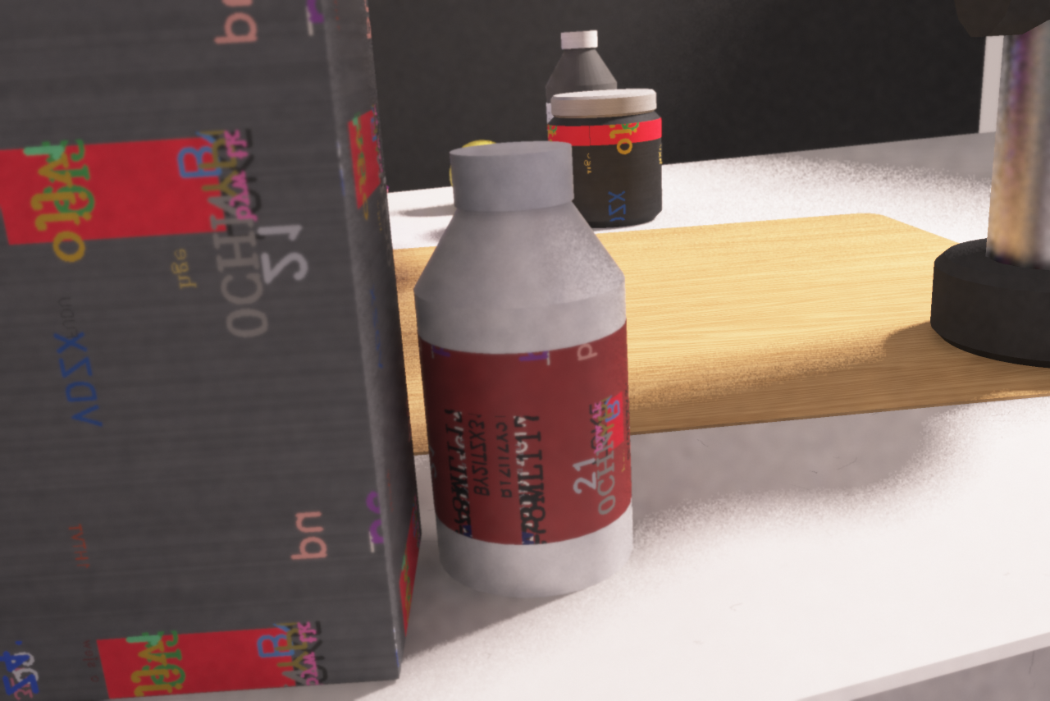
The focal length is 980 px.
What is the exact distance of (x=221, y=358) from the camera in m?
0.196

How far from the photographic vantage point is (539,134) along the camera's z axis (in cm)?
111.6

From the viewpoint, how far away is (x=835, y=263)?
1.867ft

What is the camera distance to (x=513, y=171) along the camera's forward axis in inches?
9.00

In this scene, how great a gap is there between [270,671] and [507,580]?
6.2 centimetres

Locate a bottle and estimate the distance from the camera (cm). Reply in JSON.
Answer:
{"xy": [525, 380], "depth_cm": 23.1}

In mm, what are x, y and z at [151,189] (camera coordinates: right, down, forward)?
(-70, -30, 185)

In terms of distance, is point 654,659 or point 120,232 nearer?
point 120,232

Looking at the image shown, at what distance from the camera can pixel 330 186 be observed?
186mm

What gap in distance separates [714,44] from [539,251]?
1001 millimetres

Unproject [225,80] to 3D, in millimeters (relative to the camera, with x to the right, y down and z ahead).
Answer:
(-55, -49, 180)

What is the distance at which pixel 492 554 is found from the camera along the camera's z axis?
248 mm

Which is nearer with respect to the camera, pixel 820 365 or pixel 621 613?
pixel 621 613

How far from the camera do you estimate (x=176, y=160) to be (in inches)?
7.24

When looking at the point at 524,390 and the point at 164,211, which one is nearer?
the point at 164,211

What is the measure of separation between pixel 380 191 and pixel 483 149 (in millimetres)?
27

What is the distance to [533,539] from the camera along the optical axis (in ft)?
0.800

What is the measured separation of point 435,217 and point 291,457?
0.623 meters
